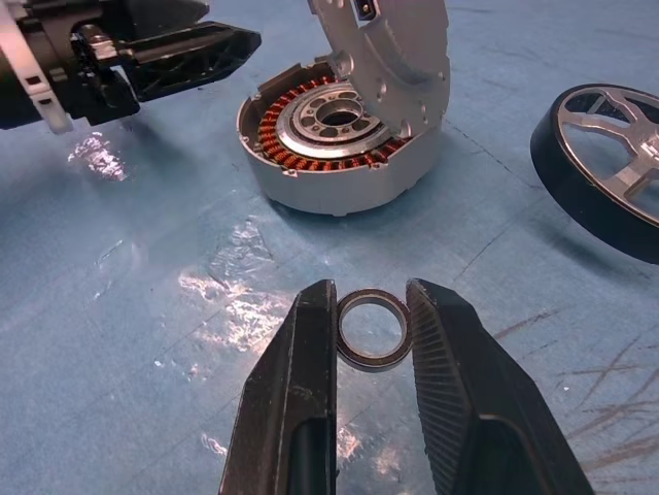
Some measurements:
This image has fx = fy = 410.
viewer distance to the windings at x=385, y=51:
5.4 in
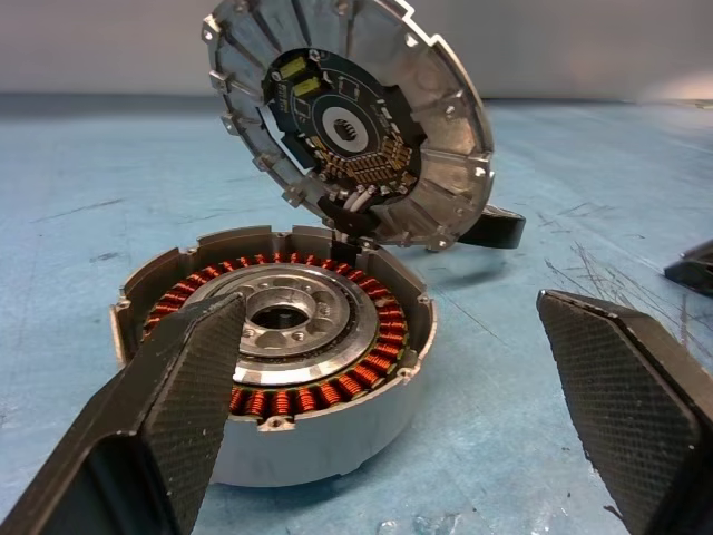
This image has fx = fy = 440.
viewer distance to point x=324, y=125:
5.9 in
